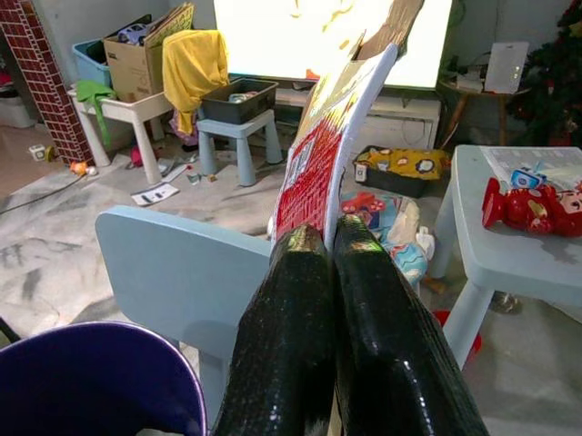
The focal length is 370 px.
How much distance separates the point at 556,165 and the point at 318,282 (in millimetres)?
1005

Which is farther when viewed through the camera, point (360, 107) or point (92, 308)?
point (92, 308)

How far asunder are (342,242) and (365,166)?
1524mm

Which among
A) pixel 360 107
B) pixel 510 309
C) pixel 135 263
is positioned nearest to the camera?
pixel 360 107

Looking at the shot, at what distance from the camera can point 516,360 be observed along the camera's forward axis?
3.084 ft

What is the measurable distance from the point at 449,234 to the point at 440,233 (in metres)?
0.03

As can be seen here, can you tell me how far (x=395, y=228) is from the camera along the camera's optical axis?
108.5 cm

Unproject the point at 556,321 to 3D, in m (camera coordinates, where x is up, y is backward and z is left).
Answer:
(-0.306, -1.029, -0.751)

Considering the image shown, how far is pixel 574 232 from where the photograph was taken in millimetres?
627

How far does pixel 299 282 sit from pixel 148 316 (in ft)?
1.71

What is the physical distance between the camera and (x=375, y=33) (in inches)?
4.81

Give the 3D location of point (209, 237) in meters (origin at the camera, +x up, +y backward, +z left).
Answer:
(-0.029, -0.407, 0.084)

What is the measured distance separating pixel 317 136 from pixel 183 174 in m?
1.73

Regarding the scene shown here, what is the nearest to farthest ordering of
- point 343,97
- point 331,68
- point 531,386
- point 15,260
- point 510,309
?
point 343,97, point 331,68, point 531,386, point 510,309, point 15,260

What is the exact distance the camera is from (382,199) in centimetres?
121.5

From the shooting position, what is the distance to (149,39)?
4.965 feet

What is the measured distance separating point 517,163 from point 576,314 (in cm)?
51.3

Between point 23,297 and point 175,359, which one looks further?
point 23,297

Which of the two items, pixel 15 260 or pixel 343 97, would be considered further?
pixel 15 260

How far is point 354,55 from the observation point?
13.6cm

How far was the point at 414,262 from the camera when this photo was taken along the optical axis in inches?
32.44

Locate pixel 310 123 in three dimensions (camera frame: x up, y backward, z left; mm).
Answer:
(35, -151, -10)

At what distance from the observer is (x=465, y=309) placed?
2.239 ft
